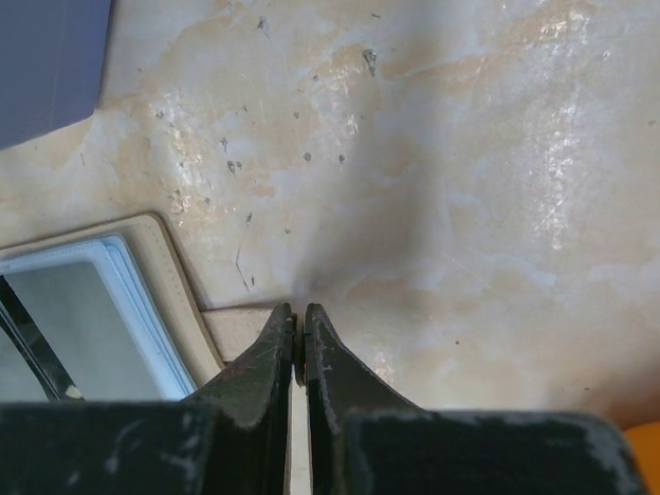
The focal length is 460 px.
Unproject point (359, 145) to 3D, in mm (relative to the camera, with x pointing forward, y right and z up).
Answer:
(130, 8, 29)

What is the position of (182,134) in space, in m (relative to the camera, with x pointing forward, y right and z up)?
(0.141, -0.046, 0.035)

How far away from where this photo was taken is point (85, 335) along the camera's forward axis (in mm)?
186

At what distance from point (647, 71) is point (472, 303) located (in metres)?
0.075

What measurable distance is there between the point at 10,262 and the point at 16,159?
46mm

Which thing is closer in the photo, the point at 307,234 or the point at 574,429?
the point at 574,429

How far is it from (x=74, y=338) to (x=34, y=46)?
0.126 m

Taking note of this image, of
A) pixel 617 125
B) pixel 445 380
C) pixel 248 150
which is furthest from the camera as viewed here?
pixel 445 380

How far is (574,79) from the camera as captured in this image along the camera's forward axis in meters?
0.112

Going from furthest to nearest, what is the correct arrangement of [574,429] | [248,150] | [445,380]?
1. [445,380]
2. [248,150]
3. [574,429]

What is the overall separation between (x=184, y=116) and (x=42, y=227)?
8.0cm

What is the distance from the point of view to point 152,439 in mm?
31

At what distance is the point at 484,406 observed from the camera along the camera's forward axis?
162 mm

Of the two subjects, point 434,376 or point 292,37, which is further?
point 434,376

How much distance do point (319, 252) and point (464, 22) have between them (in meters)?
0.076

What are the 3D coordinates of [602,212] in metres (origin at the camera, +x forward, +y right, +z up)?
(0.124, 0.073, 0.010)

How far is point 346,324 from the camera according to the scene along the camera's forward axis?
6.26 inches

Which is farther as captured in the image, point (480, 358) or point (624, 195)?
point (480, 358)

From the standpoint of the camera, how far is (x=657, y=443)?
13.0cm

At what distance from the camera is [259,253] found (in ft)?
0.504

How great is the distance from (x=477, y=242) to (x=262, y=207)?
0.218 ft

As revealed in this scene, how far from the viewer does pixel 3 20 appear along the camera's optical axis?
0.093 m

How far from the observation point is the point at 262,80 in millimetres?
128
